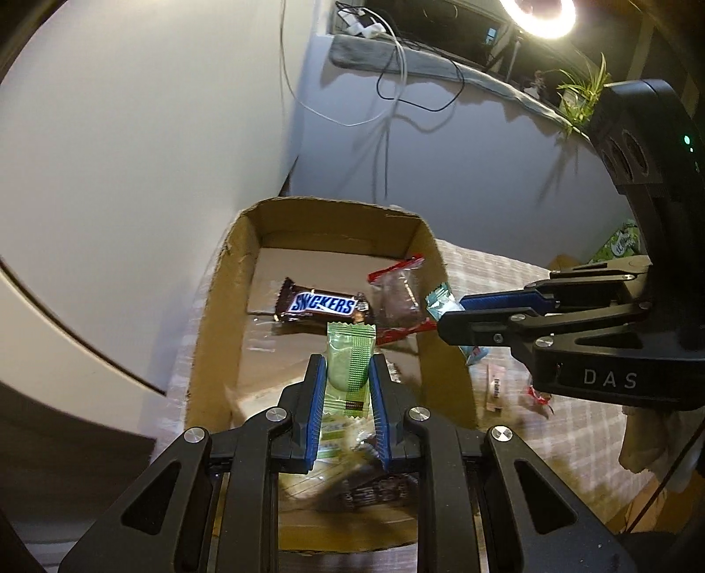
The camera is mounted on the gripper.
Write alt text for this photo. Black gripper jaws hold a small wrapped sweet over an open box of snacks while a second gripper holds another packet nearby.
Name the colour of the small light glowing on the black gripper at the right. Green
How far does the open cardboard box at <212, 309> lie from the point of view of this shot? about 0.160 metres
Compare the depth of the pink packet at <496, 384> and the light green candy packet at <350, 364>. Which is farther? the pink packet
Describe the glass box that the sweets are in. The box is cardboard, not glass.
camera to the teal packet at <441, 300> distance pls about 0.146 metres
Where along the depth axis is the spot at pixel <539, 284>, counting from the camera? about 0.128 metres
